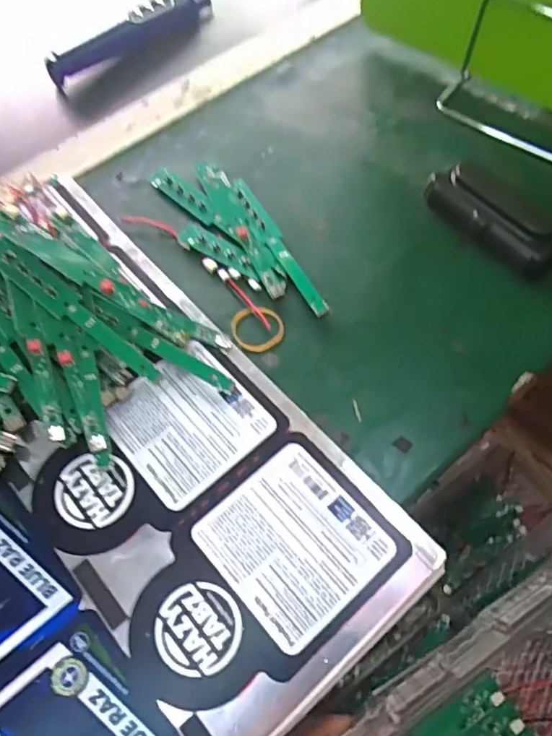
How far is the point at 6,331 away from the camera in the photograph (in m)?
0.342

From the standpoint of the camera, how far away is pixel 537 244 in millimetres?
398

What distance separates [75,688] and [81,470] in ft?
0.360

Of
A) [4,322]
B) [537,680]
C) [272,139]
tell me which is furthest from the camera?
[272,139]

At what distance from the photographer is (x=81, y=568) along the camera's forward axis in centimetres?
30.3

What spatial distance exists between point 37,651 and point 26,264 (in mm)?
218

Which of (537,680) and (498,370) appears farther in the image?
(537,680)

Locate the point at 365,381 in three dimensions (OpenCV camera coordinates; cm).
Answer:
(5.7, 0.9, 36.3)

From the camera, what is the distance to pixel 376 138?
0.464 meters

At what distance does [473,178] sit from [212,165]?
0.653 feet

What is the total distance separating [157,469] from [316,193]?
0.791ft

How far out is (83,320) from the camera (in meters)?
0.346

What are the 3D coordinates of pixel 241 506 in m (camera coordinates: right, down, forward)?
(-0.019, 0.076, 0.315)

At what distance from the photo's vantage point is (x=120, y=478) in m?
0.324

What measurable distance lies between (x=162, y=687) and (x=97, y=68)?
498 mm

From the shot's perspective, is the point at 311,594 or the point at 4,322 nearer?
the point at 311,594

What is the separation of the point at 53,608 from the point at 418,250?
319mm

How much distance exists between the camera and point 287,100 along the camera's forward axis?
490 mm

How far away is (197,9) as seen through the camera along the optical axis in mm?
551

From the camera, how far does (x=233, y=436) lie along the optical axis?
13.17 inches

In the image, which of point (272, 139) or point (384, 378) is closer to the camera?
point (384, 378)

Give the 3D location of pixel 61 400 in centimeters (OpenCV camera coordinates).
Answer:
(-12.5, 1.9, 33.3)

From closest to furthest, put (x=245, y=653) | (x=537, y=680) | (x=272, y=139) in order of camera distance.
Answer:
1. (x=245, y=653)
2. (x=537, y=680)
3. (x=272, y=139)
